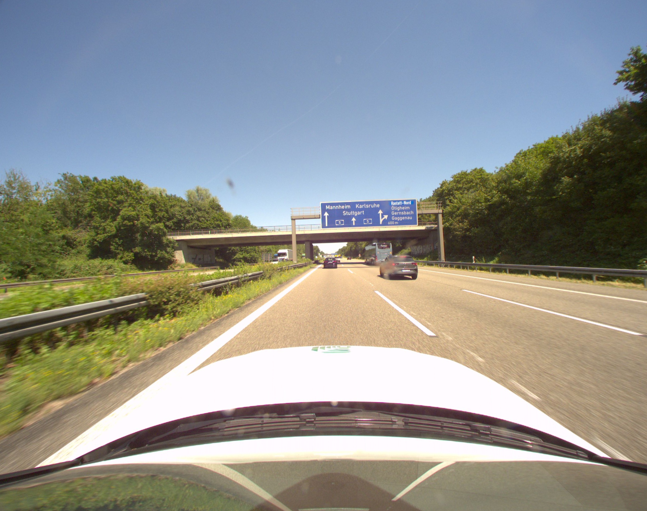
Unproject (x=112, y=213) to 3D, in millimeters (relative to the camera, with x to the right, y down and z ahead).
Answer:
(-35658, -6537, 40015)

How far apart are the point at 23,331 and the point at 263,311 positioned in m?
4.32

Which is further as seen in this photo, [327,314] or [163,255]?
[163,255]

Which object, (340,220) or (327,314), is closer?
(327,314)

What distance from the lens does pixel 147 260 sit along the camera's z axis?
1634 inches

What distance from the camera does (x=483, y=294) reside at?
8.99m

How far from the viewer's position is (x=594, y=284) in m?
11.6

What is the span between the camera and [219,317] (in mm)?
6319

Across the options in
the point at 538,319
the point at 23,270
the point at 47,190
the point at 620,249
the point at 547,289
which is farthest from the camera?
the point at 47,190

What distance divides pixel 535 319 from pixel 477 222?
95.5 feet

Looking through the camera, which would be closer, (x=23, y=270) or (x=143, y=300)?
(x=143, y=300)

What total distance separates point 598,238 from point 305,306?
67.5ft

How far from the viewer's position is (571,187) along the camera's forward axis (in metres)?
16.4

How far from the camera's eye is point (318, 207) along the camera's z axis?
31.6 meters

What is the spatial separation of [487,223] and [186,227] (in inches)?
2473

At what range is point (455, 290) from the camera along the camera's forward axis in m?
10.2

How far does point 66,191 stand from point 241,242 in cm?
3029

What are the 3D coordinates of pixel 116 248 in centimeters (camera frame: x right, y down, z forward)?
(-3270, -92, 3742)

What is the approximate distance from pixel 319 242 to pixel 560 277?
4513 centimetres

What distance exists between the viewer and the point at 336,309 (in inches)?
276

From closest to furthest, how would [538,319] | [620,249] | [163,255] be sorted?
1. [538,319]
2. [620,249]
3. [163,255]

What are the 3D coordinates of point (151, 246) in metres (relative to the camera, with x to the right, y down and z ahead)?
(-34.42, -1.40, 47.27)

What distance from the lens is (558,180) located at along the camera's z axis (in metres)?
17.3
